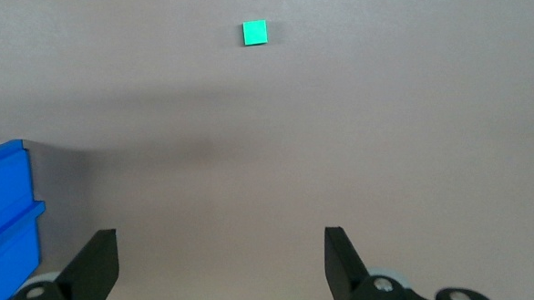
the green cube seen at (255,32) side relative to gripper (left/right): Right
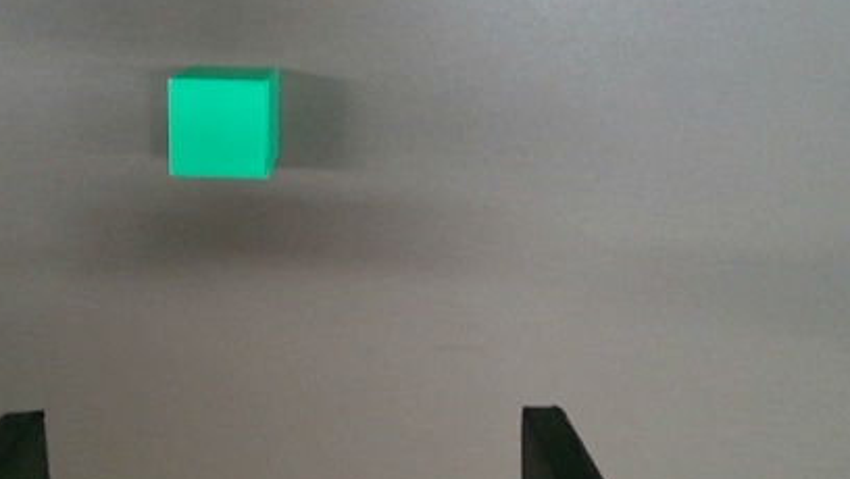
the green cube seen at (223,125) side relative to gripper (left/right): Left
